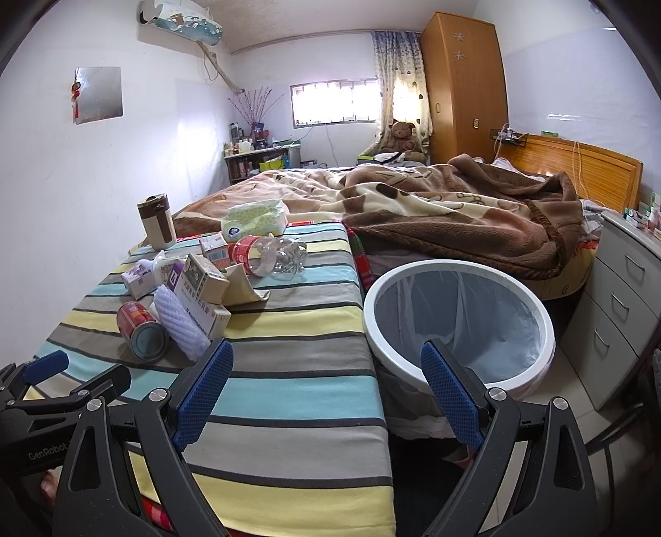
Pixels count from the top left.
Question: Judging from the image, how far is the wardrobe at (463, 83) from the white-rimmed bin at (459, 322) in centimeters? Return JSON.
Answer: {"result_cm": 211.4}

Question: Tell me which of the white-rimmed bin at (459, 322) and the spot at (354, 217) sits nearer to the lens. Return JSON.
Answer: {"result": "white-rimmed bin at (459, 322)"}

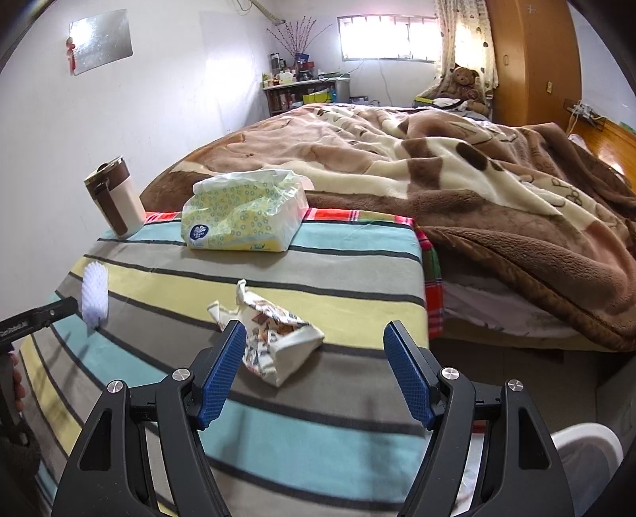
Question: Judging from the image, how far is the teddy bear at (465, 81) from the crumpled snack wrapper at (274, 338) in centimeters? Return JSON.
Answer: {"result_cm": 247.5}

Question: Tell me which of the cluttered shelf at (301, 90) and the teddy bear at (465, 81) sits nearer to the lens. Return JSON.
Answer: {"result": "teddy bear"}

